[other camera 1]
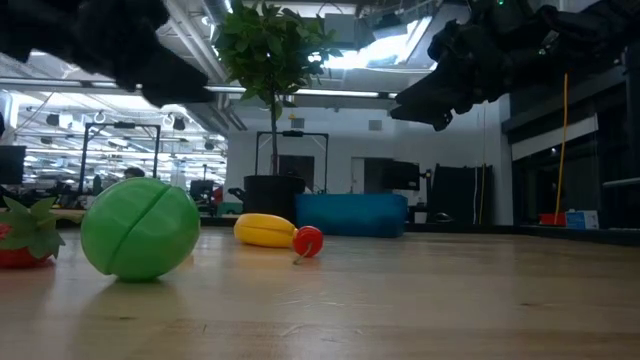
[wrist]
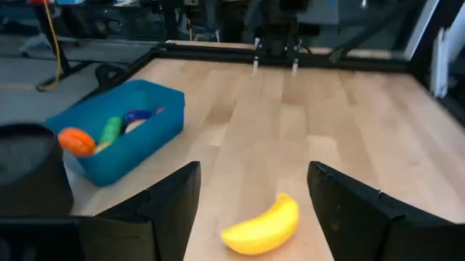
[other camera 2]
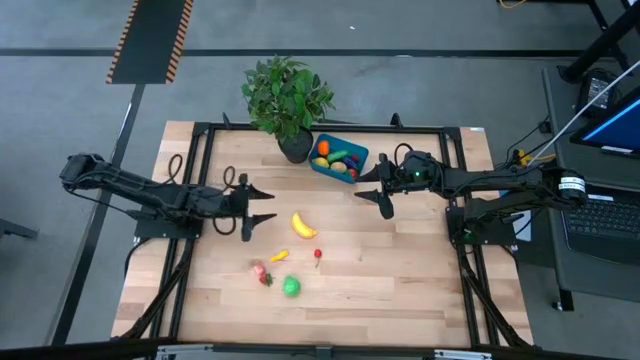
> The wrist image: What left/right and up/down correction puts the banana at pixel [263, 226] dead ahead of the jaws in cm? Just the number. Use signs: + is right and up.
+1.9, -11.6
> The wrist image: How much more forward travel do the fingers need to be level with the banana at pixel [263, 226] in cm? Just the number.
9.6
